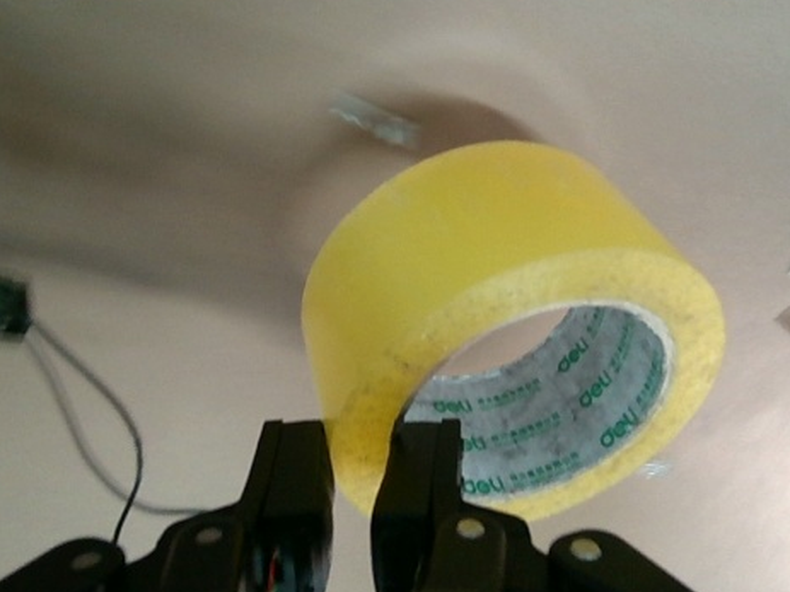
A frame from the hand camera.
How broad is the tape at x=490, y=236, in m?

0.092 metres.

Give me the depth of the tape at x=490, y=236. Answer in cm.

13.9 centimetres.

